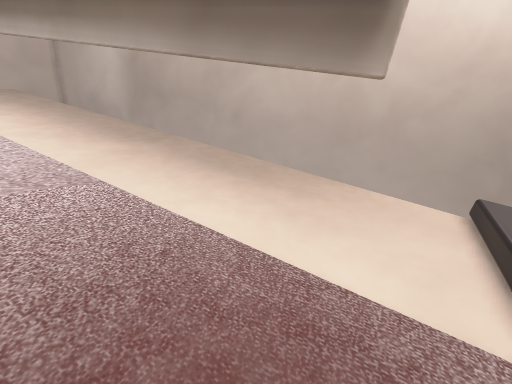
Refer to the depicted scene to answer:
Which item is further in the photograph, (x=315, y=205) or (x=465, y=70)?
(x=465, y=70)

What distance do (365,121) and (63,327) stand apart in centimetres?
143.5

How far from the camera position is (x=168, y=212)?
0.465 meters

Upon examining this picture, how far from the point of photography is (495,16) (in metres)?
1.014

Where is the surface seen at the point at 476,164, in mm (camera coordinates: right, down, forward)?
(1024, -128, 1187)

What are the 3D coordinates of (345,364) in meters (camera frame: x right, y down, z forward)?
(0.088, 0.169, 0.251)

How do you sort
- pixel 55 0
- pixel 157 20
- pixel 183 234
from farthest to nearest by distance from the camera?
pixel 55 0 > pixel 157 20 > pixel 183 234

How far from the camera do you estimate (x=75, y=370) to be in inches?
8.54

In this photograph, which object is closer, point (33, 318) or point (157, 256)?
point (33, 318)

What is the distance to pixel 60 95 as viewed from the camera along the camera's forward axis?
8.496 ft

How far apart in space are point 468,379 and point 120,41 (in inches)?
48.79

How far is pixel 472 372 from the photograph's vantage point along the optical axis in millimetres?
260

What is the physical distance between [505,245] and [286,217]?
37.9cm

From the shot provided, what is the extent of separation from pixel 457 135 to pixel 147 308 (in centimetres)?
144.5

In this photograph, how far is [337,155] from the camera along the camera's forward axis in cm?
147.6

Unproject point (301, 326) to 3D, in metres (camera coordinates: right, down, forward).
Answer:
(0.050, 0.149, 0.283)

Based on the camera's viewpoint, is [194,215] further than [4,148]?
No

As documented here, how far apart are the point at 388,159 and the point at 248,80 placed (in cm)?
94.4

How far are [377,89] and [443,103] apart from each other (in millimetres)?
295

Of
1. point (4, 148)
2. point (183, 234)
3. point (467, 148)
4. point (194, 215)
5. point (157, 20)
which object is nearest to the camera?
point (183, 234)

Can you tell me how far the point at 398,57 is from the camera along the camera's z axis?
120.1 centimetres

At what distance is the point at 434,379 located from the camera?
0.248 m

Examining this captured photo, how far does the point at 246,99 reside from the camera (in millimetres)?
1640
